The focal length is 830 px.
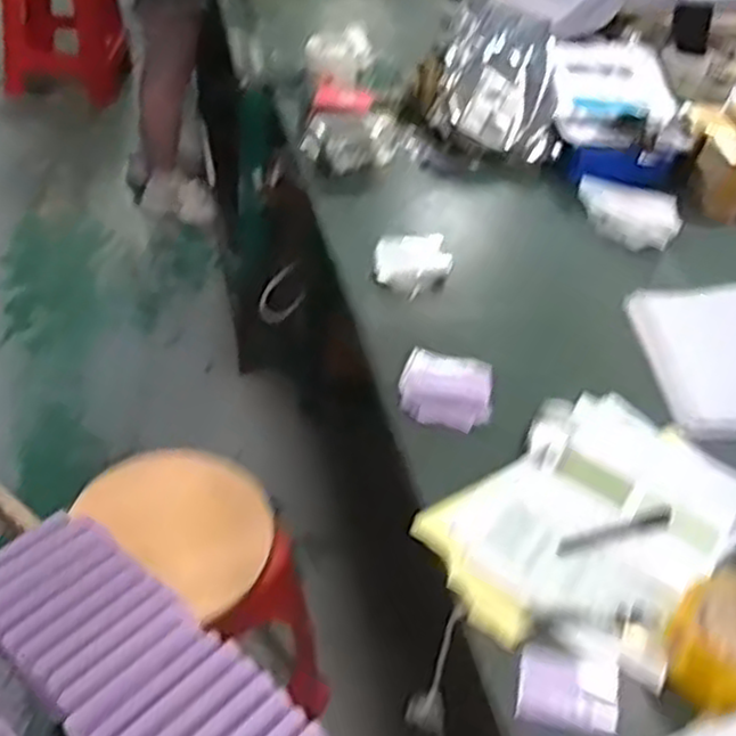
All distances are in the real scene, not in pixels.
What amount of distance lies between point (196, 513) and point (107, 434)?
0.789 meters

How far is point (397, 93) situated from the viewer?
147.6 centimetres

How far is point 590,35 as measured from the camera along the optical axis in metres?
1.604

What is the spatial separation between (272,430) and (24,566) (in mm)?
1330

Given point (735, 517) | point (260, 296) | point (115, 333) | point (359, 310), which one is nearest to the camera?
point (735, 517)

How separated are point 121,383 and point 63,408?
14.8cm

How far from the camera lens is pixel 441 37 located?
4.828 feet

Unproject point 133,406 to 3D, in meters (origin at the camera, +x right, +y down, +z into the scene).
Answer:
(-0.548, 0.089, 1.956)

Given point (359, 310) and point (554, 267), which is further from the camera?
point (554, 267)

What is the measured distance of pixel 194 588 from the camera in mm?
1096

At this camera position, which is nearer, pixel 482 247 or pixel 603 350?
pixel 603 350

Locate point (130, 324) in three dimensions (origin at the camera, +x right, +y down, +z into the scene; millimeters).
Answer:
(-602, -112, 2112)

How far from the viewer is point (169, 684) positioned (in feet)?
1.522

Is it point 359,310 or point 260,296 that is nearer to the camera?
point 359,310

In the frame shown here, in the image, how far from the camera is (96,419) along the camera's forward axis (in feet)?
6.276

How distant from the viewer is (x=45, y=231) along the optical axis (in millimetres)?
2312

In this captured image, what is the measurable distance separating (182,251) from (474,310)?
1.297 m

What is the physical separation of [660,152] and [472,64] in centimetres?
34.9

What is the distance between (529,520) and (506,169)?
2.318 ft

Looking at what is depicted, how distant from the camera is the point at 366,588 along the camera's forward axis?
5.133ft

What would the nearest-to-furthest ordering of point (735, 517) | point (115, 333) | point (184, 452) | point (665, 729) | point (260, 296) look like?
point (665, 729) < point (735, 517) < point (184, 452) < point (260, 296) < point (115, 333)

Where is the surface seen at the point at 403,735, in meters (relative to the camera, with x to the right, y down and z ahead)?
(0.059, 0.604, 1.393)

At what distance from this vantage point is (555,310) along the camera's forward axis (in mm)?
1206
